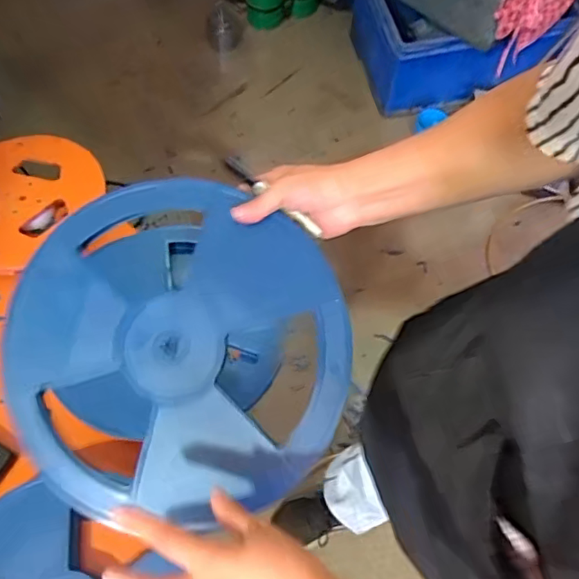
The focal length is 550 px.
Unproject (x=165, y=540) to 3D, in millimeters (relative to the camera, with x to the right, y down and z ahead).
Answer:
(-87, 176, 377)

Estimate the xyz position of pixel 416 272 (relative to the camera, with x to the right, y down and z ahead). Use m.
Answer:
(0.317, -0.043, 1.402)

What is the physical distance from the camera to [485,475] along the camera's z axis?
0.376 meters

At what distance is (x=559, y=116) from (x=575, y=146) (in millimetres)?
29

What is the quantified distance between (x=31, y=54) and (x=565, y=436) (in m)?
1.676

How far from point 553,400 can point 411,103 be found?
4.789 ft

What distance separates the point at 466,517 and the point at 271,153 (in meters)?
1.308

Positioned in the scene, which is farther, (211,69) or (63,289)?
(211,69)

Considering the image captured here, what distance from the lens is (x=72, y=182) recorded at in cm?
91.6

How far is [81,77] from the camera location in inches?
64.03

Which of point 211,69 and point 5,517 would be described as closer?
point 5,517

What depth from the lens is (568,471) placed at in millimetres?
267

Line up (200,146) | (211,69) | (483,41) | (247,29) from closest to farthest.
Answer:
1. (483,41)
2. (200,146)
3. (247,29)
4. (211,69)

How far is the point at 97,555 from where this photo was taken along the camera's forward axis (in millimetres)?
635

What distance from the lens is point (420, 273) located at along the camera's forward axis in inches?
55.22

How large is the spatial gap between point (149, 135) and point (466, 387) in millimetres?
1604

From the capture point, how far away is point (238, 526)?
1.268 ft

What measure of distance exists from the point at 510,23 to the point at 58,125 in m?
1.253

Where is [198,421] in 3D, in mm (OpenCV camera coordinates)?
(-83, 120, 490)

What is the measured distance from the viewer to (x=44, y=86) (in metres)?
1.564

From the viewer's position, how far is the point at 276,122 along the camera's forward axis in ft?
5.210

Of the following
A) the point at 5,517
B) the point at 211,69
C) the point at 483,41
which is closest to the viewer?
the point at 5,517
